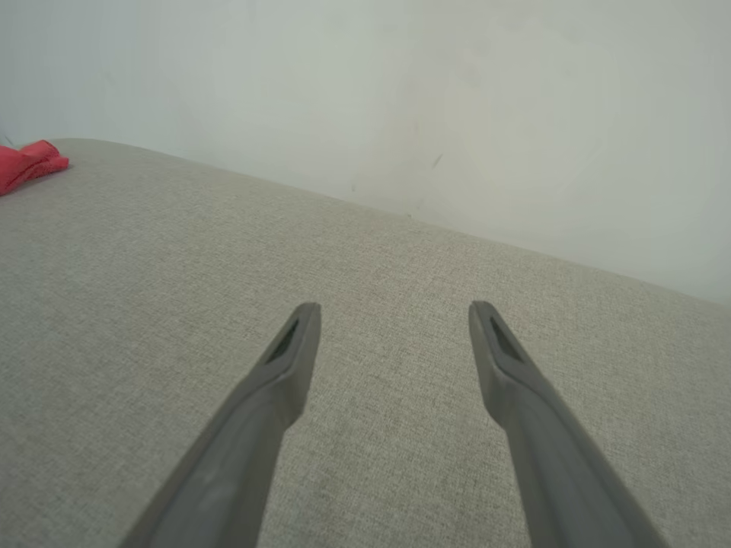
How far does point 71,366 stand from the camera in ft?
0.607

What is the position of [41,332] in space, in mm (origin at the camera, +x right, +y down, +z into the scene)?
(-163, 30, 201)

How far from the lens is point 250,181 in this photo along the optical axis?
1.233 feet

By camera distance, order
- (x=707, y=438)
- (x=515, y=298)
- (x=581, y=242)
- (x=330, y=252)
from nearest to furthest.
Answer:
(x=707, y=438)
(x=515, y=298)
(x=330, y=252)
(x=581, y=242)

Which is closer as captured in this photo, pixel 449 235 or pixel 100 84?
pixel 449 235

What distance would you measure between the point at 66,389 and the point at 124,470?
5.5cm

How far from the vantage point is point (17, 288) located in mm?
227

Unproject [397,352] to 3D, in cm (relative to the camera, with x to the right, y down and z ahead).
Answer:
(1.7, 4.1, 19.4)

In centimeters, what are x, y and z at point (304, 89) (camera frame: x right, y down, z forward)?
(-7.6, -23.2, 47.8)

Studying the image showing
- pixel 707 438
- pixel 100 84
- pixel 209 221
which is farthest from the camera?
pixel 100 84

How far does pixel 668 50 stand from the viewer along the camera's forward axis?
0.296 meters

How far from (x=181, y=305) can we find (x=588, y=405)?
21.9cm

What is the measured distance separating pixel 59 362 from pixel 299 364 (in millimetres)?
165

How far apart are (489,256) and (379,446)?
0.580 feet

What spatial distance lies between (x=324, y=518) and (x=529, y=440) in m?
0.100

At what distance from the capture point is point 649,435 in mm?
158

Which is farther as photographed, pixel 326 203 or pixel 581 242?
pixel 581 242

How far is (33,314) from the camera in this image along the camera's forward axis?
21.1cm

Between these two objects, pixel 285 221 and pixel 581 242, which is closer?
pixel 285 221

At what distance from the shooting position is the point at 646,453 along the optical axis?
152 mm

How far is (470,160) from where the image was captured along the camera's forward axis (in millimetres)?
430

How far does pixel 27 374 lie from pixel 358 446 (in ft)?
0.511

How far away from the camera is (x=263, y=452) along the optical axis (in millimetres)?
72
